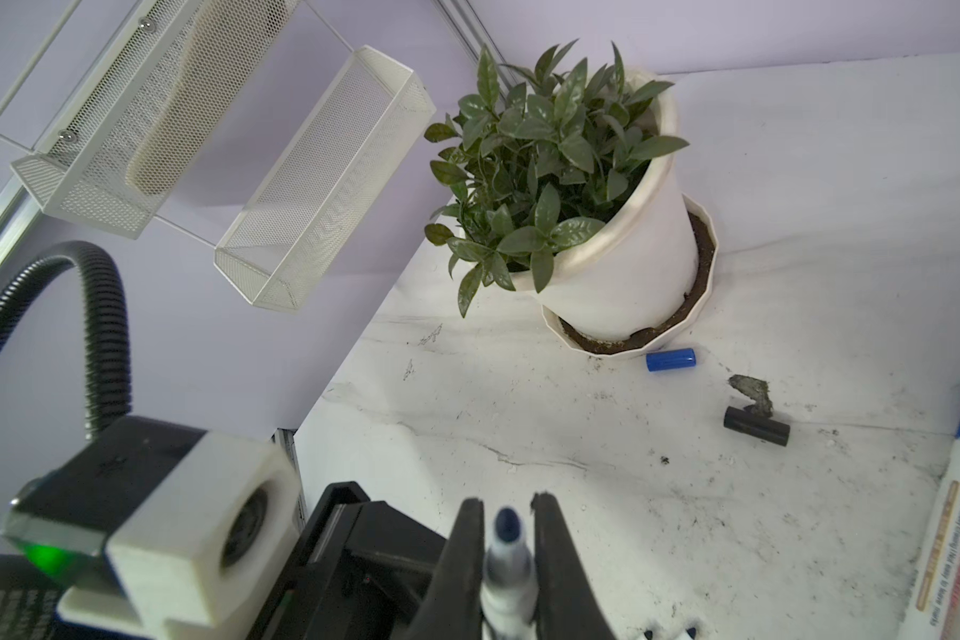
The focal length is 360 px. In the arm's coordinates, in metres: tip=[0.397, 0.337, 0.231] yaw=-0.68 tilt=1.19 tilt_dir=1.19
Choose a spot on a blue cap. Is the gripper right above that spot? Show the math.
Blue cap: pixel (680, 358)
Spot straight below the gripper: (688, 556)
Gap right in the picture ≈ 0.032 m, ignoring height (the point only appears left of the landing spot because of the viewpoint)
Gap up in the picture ≈ 0.117 m
Picture right, in the arm's axes = (cos(yaw), sin(yaw)) = (cos(-0.68), sin(-0.68)) = (0.778, -0.629)
Picture up, in the arm's axes = (-sin(yaw), cos(yaw)) = (0.629, 0.778)
Move = gap right × picture right + gap up × picture up = 0.032 × (0.778, -0.629) + 0.117 × (0.629, 0.778) = (0.098, 0.071) m
Goal = tip + move = (0.397, 0.337) + (0.098, 0.071) = (0.495, 0.408) m
Distance to move = √(0.098² + 0.071²) = 0.121 m
Lined up (within 0.02 m)? 0.121 ≥ 0.02, so no
